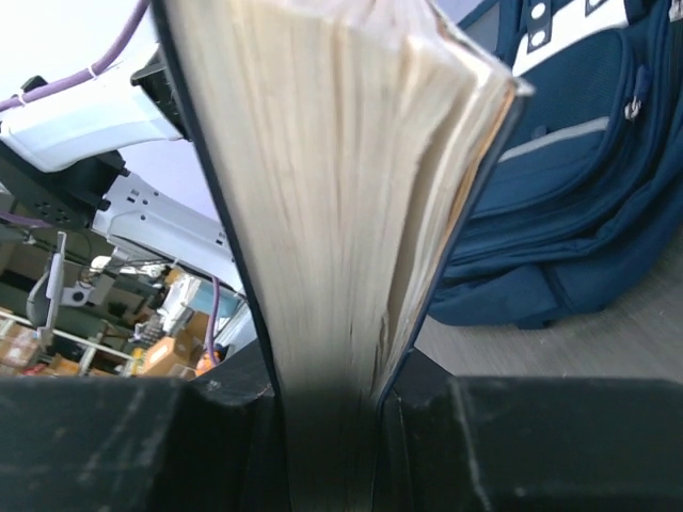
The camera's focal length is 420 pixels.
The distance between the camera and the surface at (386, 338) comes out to 74 mm.
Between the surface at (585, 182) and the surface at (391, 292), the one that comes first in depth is the surface at (391, 292).
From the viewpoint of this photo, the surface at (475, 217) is 363 mm away.
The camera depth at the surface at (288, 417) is 79 mm.
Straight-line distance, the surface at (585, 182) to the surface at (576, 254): 52 mm.
